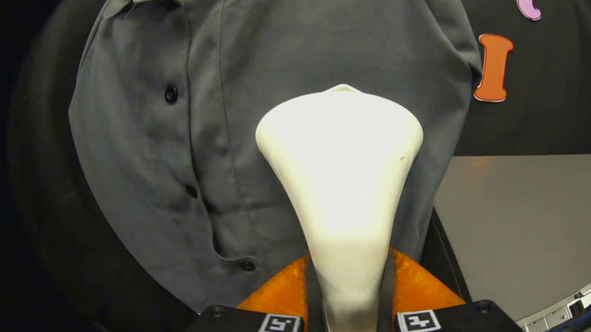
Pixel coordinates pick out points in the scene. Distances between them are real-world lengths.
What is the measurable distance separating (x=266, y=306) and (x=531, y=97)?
123.2cm

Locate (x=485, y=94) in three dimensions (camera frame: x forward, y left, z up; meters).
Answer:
(0.673, -0.755, 0.334)

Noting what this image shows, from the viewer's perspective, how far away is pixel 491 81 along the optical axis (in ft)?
2.078

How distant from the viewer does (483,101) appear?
0.691 metres

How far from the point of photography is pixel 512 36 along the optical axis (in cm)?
48.0

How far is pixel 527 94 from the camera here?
590 millimetres

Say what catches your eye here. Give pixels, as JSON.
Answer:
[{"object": "grey shirt", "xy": [287, 68]}, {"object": "garment steamer", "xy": [342, 177]}, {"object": "button placket", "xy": [189, 177]}, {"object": "grey table", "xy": [534, 220]}]

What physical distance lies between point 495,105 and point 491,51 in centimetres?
27.9

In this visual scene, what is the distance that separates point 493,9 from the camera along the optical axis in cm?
44.6

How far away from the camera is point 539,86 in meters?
0.540

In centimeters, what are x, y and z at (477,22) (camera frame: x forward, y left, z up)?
(51.7, -65.6, 64.3)

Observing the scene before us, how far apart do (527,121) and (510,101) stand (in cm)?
16.9

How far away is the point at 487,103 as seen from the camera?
2.264ft

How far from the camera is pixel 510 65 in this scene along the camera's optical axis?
560 millimetres
